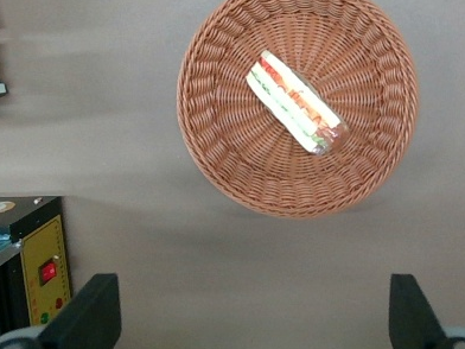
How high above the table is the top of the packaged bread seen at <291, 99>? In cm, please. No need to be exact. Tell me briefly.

It reaches 13 cm.

